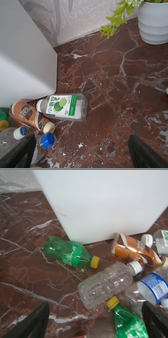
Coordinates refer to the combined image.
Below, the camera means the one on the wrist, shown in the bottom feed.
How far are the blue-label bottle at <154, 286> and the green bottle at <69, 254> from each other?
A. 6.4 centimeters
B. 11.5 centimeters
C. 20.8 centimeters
C
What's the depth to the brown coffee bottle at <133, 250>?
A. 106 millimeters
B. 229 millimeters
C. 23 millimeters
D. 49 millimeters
B
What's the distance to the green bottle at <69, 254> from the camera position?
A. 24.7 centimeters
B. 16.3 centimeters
A
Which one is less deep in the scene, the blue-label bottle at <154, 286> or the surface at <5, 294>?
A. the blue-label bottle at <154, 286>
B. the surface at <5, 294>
A
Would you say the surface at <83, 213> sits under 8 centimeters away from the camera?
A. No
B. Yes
A
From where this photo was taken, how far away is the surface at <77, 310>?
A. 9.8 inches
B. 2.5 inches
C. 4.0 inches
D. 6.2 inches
A
